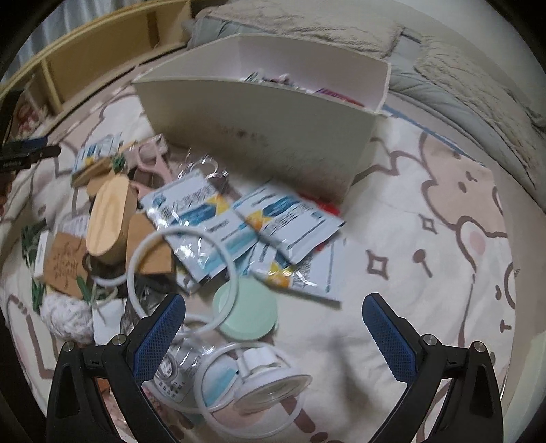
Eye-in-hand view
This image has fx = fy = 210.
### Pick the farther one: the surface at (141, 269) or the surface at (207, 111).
The surface at (207, 111)

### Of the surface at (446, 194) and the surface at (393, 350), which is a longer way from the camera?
The surface at (446, 194)

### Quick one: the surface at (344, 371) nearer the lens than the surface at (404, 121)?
Yes

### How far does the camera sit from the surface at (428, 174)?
26.5 cm

